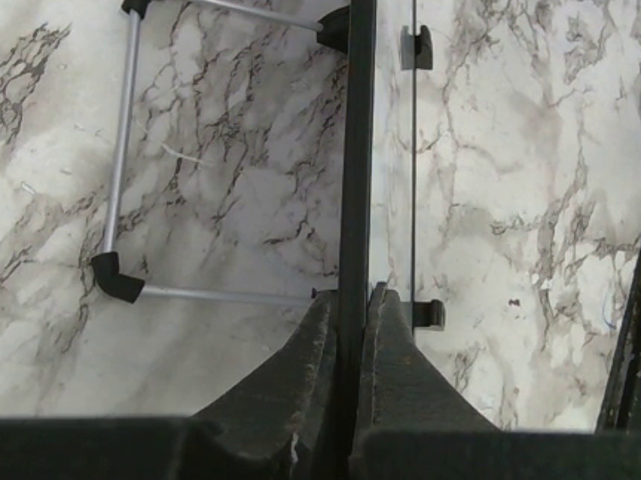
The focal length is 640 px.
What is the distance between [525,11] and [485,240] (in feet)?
0.632

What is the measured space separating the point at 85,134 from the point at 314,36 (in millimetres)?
141

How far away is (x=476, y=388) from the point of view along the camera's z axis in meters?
0.363

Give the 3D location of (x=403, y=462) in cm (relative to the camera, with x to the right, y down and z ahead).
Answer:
(0.4, 1.2, 3.4)

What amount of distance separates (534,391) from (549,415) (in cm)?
1.8

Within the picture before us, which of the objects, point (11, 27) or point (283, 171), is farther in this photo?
point (283, 171)

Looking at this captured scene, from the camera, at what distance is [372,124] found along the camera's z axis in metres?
0.131

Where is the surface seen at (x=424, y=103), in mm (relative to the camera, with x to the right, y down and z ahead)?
(66, -85, 394)

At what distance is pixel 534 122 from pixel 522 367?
173 millimetres

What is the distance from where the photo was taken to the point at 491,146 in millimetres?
414

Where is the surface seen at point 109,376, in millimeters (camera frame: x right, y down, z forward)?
(-87, 57, 279)

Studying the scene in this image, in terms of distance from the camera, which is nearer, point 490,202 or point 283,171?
point 283,171

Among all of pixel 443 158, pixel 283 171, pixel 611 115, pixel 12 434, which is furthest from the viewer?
pixel 611 115

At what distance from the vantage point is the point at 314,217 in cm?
34.1

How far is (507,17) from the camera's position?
451mm

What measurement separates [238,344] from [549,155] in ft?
0.861

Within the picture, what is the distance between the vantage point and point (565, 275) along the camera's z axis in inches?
16.47

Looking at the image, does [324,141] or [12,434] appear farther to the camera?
[324,141]

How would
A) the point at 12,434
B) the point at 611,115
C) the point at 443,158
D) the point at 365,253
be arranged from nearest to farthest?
the point at 12,434
the point at 365,253
the point at 443,158
the point at 611,115

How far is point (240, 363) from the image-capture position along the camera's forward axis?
0.305 meters

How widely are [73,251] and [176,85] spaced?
0.095 m

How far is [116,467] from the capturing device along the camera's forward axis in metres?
0.035

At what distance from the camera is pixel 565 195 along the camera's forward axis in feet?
1.433
